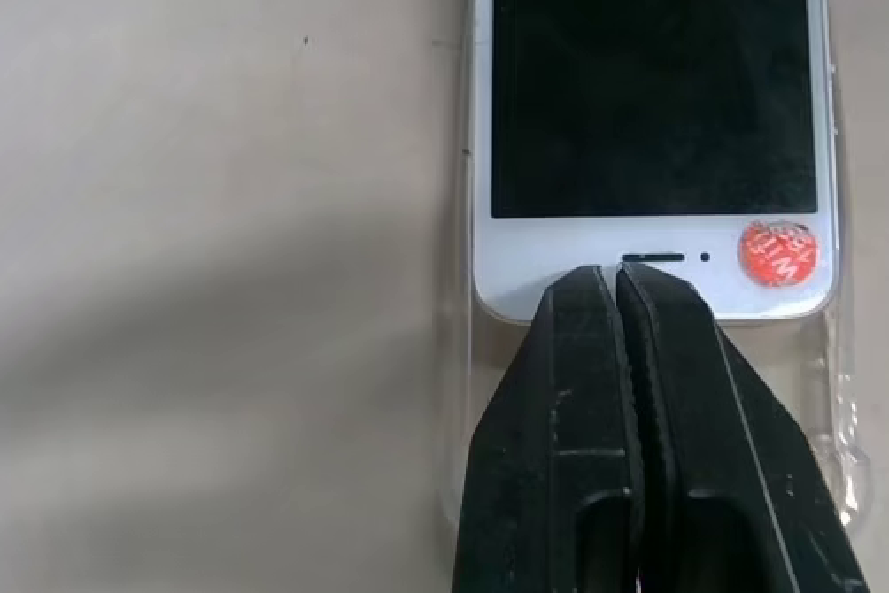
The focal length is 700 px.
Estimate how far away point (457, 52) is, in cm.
11.0
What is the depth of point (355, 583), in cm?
9.1
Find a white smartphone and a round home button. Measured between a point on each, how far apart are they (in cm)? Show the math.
White smartphone: pixel (649, 101), depth ≈ 10.6 cm
Round home button: pixel (776, 252), depth ≈ 9.9 cm
Difference in the image plane ≈ 2.9 cm
Depth difference = 10.6 - 9.9 = 0.7 cm
Distance = √(difference in the image plane² + depth difference²) = √(2.9² + 0.7²) = 3.0 cm
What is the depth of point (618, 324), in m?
0.091
